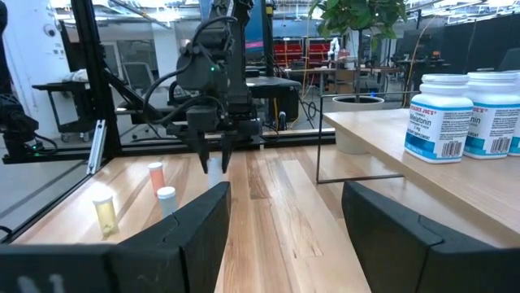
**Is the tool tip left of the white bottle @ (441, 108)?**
Yes

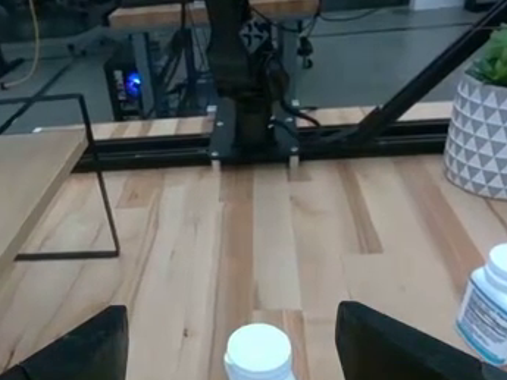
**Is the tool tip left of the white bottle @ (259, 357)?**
Yes

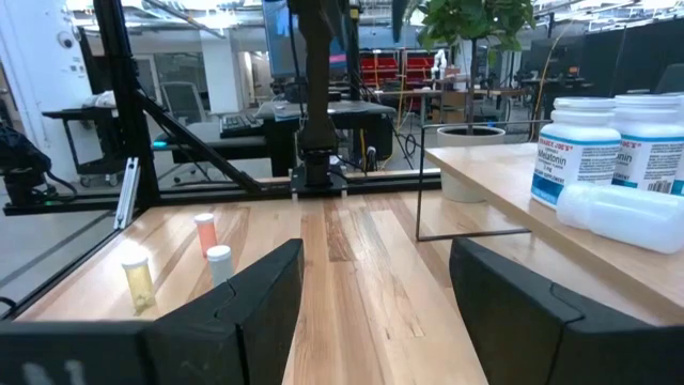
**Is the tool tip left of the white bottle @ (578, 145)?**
Yes

